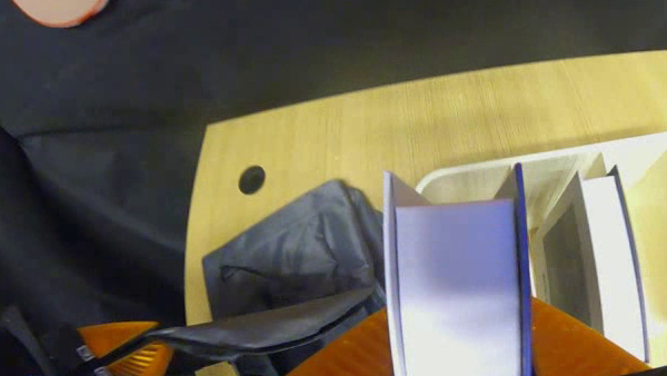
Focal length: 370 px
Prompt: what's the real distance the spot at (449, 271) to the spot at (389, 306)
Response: ~0.8 inches

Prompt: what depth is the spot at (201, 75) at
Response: ~19.1 inches

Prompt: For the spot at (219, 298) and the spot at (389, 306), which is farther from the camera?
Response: the spot at (219, 298)

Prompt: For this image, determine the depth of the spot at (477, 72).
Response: ~19.9 inches

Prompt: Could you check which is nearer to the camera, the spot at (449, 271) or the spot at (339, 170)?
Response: the spot at (449, 271)

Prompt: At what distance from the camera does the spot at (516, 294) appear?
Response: ~3.4 inches

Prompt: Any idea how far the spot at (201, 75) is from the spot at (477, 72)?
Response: ~17.0 inches

